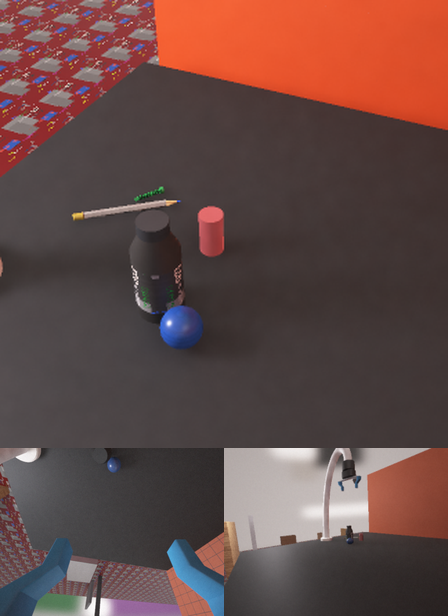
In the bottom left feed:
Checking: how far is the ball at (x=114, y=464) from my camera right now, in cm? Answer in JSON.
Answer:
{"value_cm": 30.9}
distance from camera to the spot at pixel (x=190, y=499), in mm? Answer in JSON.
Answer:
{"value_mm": 425}
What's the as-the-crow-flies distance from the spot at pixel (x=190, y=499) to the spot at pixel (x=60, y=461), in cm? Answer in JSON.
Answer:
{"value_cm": 47.5}
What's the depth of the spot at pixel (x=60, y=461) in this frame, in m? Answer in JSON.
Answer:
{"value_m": 0.338}
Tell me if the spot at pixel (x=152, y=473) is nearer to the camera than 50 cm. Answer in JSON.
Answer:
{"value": true}
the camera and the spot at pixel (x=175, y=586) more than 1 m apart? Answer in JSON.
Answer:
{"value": false}
